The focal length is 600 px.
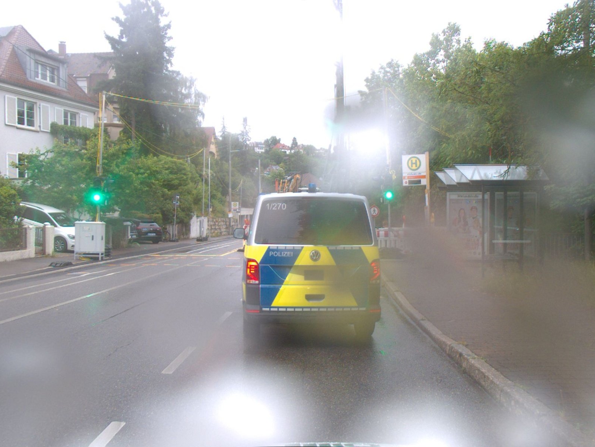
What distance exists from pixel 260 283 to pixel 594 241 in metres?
15.8

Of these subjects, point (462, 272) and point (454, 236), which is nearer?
point (462, 272)

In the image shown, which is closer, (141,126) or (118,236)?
(118,236)

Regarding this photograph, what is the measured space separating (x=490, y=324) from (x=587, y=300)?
2.76m

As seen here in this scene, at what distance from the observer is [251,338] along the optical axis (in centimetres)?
758

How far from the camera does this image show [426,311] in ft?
33.3

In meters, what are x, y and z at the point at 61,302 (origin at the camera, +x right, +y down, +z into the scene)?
(-4.38, 1.39, 11.21)

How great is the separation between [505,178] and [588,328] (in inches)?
242

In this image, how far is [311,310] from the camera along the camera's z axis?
7.54 meters

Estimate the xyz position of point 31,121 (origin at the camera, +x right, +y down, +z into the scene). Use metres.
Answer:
(-16.62, -6.06, 37.54)

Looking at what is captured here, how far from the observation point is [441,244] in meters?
22.4

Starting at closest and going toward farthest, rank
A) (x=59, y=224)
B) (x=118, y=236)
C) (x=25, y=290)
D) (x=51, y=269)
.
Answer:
(x=25, y=290) < (x=51, y=269) < (x=59, y=224) < (x=118, y=236)

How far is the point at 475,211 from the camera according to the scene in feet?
60.4

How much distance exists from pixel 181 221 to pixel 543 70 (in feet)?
116

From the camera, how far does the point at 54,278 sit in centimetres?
1642

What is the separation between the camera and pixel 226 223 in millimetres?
63101

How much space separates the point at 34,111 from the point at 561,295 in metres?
35.0

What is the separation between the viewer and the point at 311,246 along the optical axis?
7.56 metres

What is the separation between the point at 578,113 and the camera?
476 inches

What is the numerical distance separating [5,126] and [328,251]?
31.3 metres

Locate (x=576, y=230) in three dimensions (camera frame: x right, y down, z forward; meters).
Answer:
(9.27, 0.21, 19.93)

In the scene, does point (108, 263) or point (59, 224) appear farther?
point (59, 224)

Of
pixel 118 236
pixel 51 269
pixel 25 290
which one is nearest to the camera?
pixel 25 290
